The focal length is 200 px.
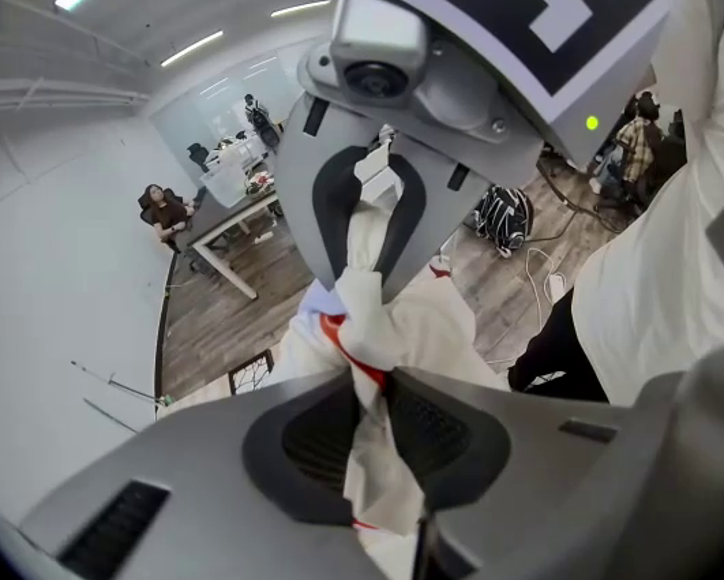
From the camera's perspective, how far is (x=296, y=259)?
1823mm

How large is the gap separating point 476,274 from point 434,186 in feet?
4.484

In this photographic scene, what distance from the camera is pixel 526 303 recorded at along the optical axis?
1.072 metres

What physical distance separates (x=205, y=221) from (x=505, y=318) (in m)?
2.055

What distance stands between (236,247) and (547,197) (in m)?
3.379

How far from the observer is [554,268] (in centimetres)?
110.7

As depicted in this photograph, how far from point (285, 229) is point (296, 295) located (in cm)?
93.1

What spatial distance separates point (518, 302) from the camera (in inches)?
43.07

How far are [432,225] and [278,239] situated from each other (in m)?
2.225

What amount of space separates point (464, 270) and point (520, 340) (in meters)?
0.565

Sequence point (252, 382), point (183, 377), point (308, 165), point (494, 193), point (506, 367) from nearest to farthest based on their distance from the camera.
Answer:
point (308, 165) < point (252, 382) < point (506, 367) < point (494, 193) < point (183, 377)

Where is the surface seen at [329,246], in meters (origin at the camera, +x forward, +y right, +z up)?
(0.126, -0.021, 0.027)

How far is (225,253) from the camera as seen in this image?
2255 millimetres

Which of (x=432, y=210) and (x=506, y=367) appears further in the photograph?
(x=506, y=367)

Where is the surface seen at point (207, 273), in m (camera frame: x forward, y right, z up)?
(2.139, -1.846, 0.159)

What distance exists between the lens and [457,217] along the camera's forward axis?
11.4cm

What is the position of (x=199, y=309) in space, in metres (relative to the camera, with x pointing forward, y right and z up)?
(1.863, -1.704, -0.237)

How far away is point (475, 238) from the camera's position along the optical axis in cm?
142.0

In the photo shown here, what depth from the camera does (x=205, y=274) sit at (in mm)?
2154

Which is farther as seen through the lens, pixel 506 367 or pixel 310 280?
pixel 310 280

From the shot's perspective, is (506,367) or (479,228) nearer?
(506,367)

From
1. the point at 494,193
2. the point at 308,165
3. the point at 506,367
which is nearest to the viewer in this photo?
the point at 308,165

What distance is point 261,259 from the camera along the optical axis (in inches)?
77.88
